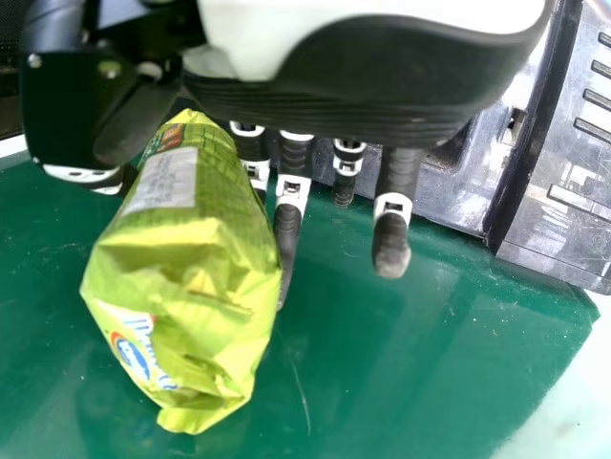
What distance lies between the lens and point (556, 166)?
16.7 cm

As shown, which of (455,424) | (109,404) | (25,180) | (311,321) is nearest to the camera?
(109,404)

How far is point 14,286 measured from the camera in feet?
0.309

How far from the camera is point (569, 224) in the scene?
17.2cm

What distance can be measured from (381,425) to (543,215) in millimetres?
152

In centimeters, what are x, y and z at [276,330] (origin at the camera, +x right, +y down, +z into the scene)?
(-1.5, 4.4, 11.9)

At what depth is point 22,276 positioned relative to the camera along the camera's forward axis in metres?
0.099

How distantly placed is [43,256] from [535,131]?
10.03 inches

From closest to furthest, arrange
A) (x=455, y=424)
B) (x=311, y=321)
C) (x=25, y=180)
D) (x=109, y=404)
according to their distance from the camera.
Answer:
(x=109, y=404) < (x=455, y=424) < (x=311, y=321) < (x=25, y=180)

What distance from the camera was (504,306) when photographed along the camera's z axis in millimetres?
162

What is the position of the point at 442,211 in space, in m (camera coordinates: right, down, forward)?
(0.082, 0.004, 0.221)

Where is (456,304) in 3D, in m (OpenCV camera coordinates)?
(0.067, 0.047, 0.156)

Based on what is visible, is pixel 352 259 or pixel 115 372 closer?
pixel 115 372

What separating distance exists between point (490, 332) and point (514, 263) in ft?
0.276

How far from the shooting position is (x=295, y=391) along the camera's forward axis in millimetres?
97

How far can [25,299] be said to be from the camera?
9.2 cm

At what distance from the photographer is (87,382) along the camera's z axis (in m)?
0.077

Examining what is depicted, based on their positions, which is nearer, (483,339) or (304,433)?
(304,433)

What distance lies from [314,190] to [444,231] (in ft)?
0.301

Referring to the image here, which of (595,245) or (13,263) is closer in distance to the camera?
(13,263)

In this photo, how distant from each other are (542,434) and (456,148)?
0.569 feet

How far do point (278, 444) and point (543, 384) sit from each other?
0.362 feet

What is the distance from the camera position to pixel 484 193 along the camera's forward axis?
0.209m
